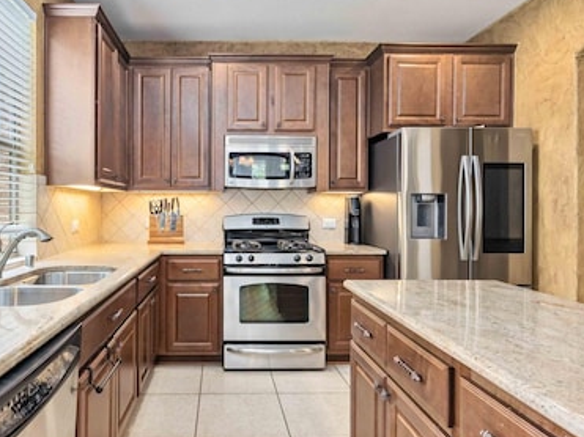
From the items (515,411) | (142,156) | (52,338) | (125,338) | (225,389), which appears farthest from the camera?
(142,156)

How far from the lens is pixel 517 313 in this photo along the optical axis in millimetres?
1431

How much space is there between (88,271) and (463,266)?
8.26 ft

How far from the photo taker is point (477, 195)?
3.15 meters

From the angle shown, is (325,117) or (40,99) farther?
(325,117)

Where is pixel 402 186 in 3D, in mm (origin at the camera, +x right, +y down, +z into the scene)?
(748, -234, 3118)

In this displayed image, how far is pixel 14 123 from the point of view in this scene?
2.08m

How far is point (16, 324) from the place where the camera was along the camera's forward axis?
1.07 meters

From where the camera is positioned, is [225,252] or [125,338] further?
[225,252]

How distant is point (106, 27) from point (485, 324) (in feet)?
8.96

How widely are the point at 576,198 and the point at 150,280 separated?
9.10 ft

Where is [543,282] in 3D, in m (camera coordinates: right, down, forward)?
(1.71, 0.44, 3.23)

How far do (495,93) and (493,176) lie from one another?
2.42ft

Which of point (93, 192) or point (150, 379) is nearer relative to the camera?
point (150, 379)

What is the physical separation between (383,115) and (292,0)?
1.11 m

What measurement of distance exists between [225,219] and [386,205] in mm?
1343

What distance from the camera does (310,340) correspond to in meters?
3.18

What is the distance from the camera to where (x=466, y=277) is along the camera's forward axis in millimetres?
3156

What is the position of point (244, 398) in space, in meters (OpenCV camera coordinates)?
(-0.32, 1.14, 2.65)

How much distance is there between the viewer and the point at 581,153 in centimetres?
292

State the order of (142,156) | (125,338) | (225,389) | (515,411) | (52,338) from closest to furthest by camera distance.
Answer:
(515,411) < (52,338) < (125,338) < (225,389) < (142,156)

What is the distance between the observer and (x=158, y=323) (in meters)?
3.03

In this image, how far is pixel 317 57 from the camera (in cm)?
345
